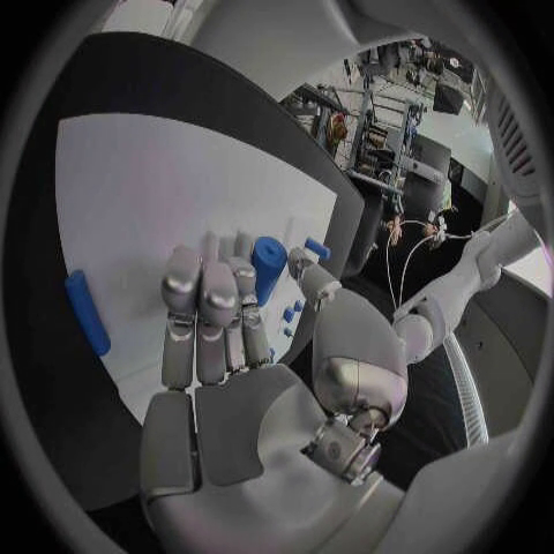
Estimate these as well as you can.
Do you have the cylinder in sight?

yes

